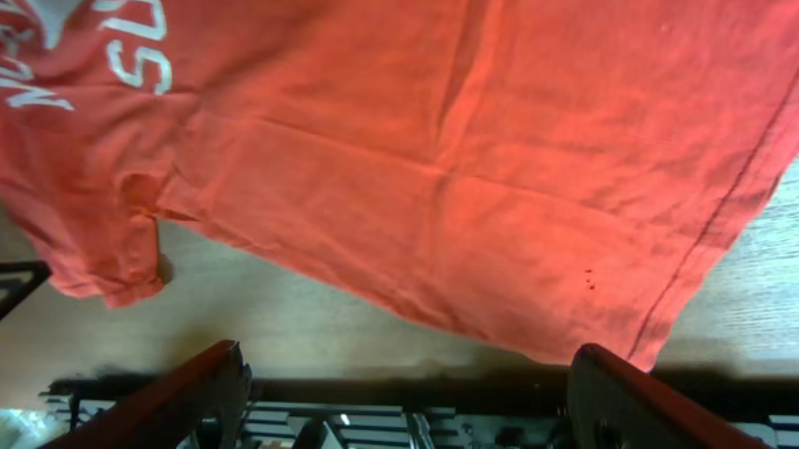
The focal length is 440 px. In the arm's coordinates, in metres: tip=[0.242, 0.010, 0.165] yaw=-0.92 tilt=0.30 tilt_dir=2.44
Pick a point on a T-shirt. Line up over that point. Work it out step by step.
T-shirt: pixel (490, 137)
Going straight down, the gripper lands at: (501, 122)
Error right in the picture ≈ -0.006 m
Error up in the picture ≈ -0.009 m
Picture right, in the arm's axes = (cos(yaw), sin(yaw)) = (cos(-0.92), sin(-0.92)) = (0.606, -0.796)
Picture up, in the arm's axes = (-sin(yaw), cos(yaw)) = (0.796, 0.606)
Move = error right · picture right + error up · picture up = -0.006 · (0.606, -0.796) + (-0.009) · (0.796, 0.606) = (-0.011, -0.001) m
Target = tip + move = (0.242, 0.010) + (-0.011, -0.001) = (0.231, 0.009) m
Distance to move = √((-0.011)² + (-0.001)²) = 0.011 m
Lined up to begin with (within 0.02 m)? 0.011 < 0.02, so yes
